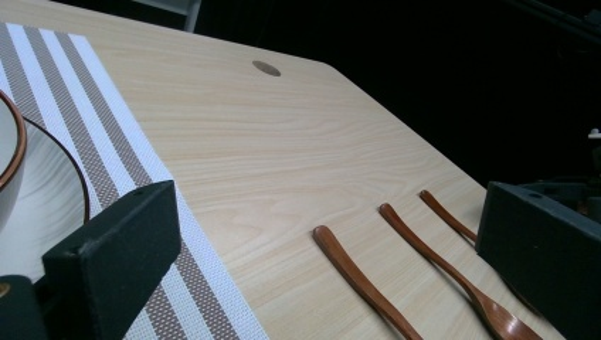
1. The spoon handles near 362,276 are how far from the camera?
22.4 centimeters
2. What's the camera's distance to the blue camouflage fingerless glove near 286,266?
No blue camouflage fingerless glove in this image
